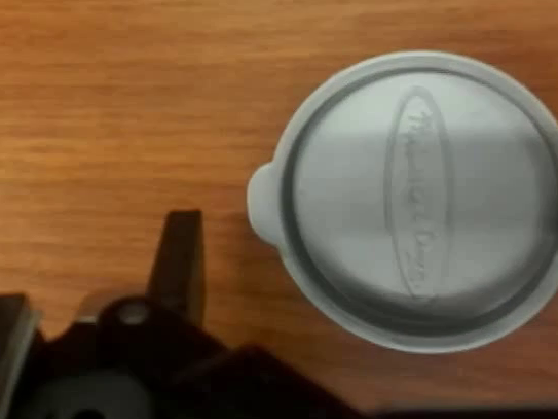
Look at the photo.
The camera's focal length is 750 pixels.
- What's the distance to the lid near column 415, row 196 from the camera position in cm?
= 16.3
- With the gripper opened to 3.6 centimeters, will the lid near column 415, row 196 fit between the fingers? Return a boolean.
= False
